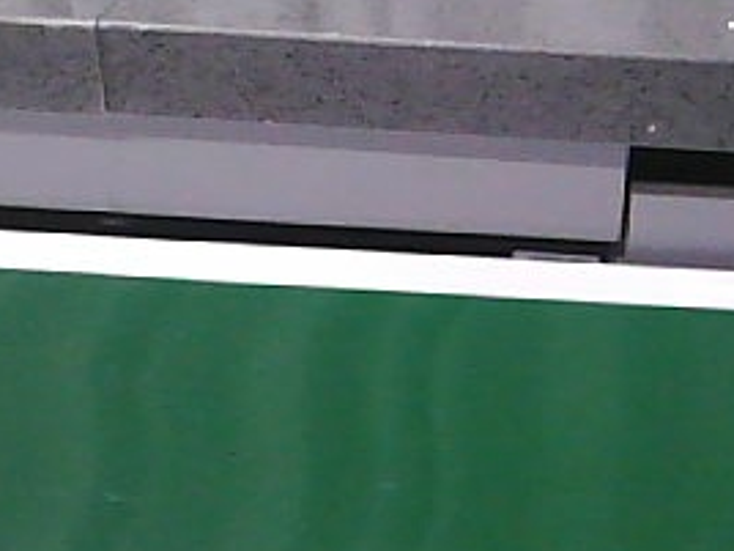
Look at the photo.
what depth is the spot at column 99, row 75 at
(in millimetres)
580 mm.
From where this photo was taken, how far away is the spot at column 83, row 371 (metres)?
0.37 m.
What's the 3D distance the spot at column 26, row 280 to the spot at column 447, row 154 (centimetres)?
22 cm.
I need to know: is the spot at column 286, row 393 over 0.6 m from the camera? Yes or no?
No.
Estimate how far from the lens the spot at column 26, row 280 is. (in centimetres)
42 cm.
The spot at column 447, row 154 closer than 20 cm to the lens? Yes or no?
No.
